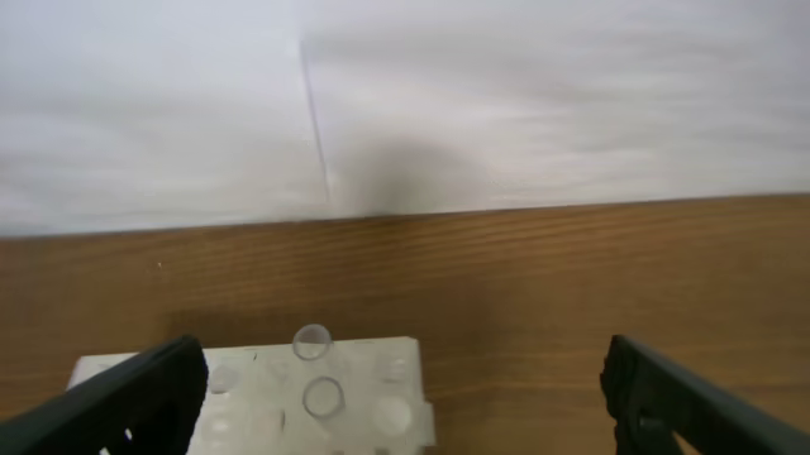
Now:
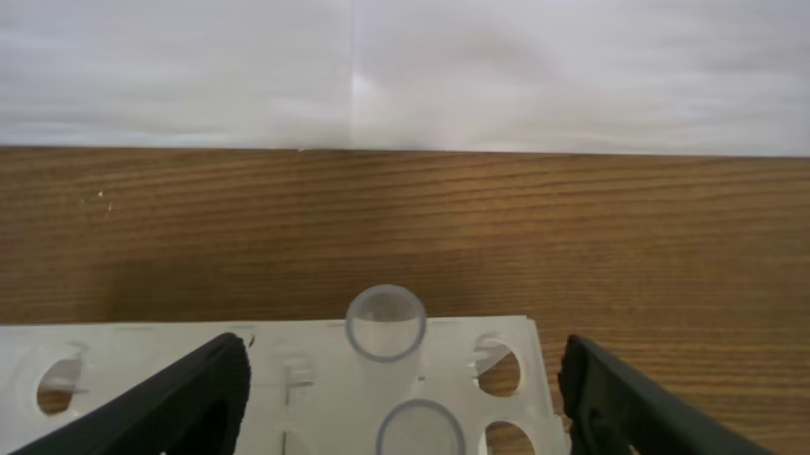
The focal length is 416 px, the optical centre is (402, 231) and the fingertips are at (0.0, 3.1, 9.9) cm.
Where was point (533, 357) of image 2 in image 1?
[413, 361]
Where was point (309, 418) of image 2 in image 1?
[290, 399]
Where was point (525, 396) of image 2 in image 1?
[405, 383]
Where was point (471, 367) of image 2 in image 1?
[379, 368]
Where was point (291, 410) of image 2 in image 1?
[283, 395]
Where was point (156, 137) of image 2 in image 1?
[195, 220]
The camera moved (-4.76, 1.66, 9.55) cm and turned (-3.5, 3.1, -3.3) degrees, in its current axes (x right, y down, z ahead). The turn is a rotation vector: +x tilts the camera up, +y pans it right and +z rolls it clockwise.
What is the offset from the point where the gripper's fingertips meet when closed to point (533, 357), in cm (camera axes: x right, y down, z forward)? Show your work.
Match in image 1: (413, 361)
Lens distortion: small
Without the rotation = (413, 361) rotated by (3.5, -3.1, 3.3) degrees = (384, 333)
Shift in x = 384 - 533 = -149 px
Pixels from centre = 384 - 402 = -18 px
Depth = (focal length × move right - pixels from centre × move ahead) / shift = (416 × (-4.76) - (-18) × 9.55) / (-149) = (-1980.16 - (-171.9)) / (-149) = -1808.26 / (-149) = 12.1 cm
Right of the camera = (x - centre x) × depth / focal length = (533 - 402) × 12.1 / 416 = 3.8 cm
Down from the camera = (y - centre y) × depth / focal length = (357 - 231) × 12.1 / 416 = 3.7 cm
Offset = (right, down, depth) - fingertips = (3.8, 3.7, 12.1) - (0.0, 3.1, 9.9) = (3.8, 0.6, 2.2) cm
Would the fingertips close on that exact spot? no
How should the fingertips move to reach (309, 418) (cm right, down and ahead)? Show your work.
Match in image 1: (290, 399)
Lens distortion: small
Without the rotation = (290, 399) rotated by (3.5, -3.1, 3.3) degrees = (259, 365)
Shift in y = 365 - 418 = -53 px
Pixels from centre = 365 - 231 = 134 px
Depth = (focal length × move down - pixels from centre × move ahead) / shift = (416 × 1.66 - 134 × 9.55) / (-53) = (690.56 - 1279.7) / (-53) = -589.14 / (-53) = 11.1 cm
Right of the camera = (x - centre x) × depth / focal length = (309 - 402) × 11.1 / 416 = -2.5 cm
Down from the camera = (y - centre y) × depth / focal length = (418 - 231) × 11.1 / 416 = 5.0 cm
Offset = (right, down, depth) - fingertips = (-2.5, 5.0, 11.1) - (0.0, 3.1, 9.9) = (-2.5, 1.9, 1.2) cm
Would the fingertips close on that exact spot? no
